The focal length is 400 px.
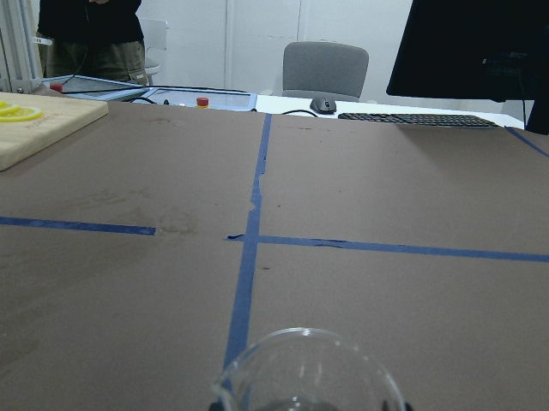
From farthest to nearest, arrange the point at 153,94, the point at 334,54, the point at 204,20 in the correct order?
1. the point at 204,20
2. the point at 334,54
3. the point at 153,94

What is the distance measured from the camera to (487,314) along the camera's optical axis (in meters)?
0.239

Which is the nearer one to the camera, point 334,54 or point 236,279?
point 236,279

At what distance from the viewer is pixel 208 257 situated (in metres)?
0.271

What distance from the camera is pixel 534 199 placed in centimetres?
41.0

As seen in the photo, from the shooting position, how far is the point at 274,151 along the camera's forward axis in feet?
1.586

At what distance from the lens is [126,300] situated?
0.225 metres

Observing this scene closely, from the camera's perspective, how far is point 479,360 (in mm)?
206

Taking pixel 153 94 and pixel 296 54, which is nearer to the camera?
pixel 153 94

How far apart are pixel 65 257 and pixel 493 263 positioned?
0.299m

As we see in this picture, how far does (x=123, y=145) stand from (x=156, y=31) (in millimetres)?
1817

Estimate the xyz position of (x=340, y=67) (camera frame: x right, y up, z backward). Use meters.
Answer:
(0.333, 0.708, -2.045)

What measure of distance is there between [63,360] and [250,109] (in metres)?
0.859

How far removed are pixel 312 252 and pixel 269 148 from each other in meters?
0.233

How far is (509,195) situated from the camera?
1.358ft

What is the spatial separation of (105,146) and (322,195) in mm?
255

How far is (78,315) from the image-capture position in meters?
0.212

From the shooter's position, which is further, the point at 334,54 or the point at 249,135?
the point at 334,54

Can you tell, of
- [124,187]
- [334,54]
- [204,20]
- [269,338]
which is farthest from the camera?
[204,20]

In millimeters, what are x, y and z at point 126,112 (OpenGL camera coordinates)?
(-221, 136, -589)

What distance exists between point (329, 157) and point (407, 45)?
316 millimetres

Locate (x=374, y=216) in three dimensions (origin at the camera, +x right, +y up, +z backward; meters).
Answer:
(0.086, -0.010, -0.346)

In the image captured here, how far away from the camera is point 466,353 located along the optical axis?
0.210 meters
